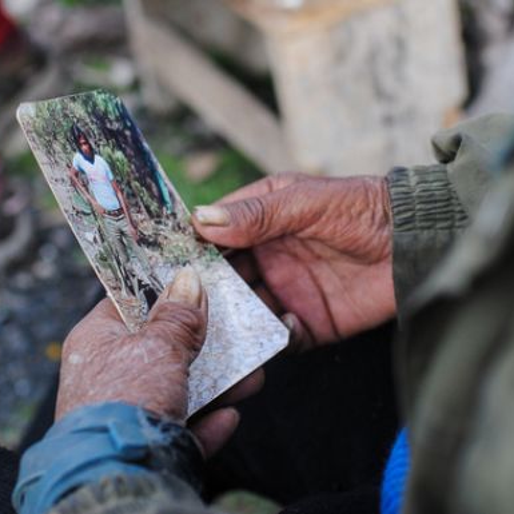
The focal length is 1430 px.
What distance is the knit cuff @ <421, 223> from the camera at? Reply in plain English.

The camera is 87.3 cm from the knit cuff @ <421, 223>.

